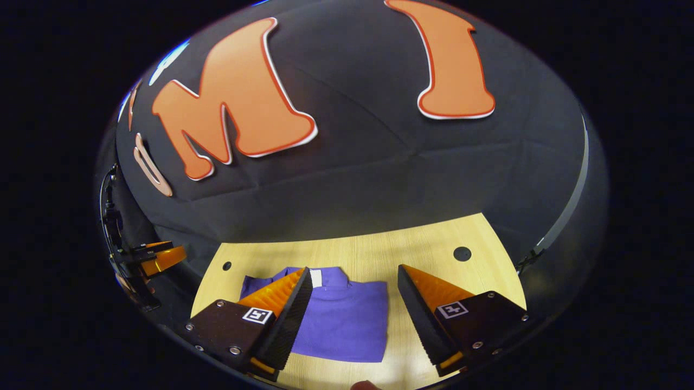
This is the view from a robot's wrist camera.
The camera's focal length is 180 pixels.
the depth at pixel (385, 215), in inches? 17.4 inches
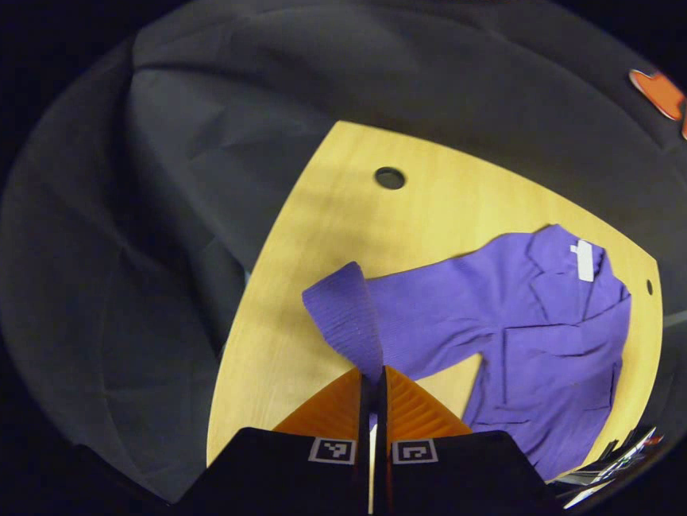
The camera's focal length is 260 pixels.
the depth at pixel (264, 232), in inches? 30.0 inches
